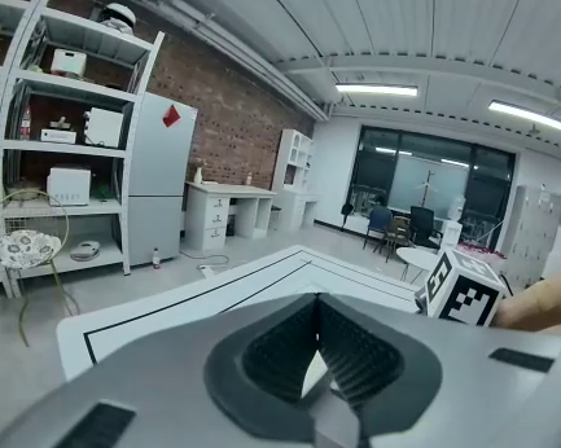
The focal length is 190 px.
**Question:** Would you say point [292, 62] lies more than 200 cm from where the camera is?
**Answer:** Yep.

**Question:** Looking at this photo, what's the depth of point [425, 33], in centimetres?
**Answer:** ~110.4 cm.

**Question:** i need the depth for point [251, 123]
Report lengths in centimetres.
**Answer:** ~296.7 cm.

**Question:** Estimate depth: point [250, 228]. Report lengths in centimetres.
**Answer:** ~299.3 cm.

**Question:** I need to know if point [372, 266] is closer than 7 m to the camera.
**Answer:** Yep.

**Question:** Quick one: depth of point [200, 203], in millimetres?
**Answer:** ~2292 mm.

